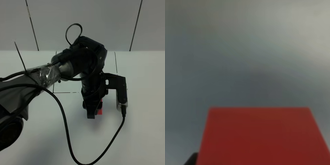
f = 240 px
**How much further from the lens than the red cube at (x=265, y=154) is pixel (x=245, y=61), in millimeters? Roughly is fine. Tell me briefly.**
77 mm more distance.

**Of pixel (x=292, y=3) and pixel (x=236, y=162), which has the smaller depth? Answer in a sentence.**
Pixel (x=236, y=162) is nearer the lens.

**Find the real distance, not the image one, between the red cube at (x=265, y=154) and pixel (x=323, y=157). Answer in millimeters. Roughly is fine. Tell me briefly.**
Straight line: 20 mm.

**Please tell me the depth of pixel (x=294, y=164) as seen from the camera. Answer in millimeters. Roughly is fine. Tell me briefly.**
Somewhere near 79 mm.

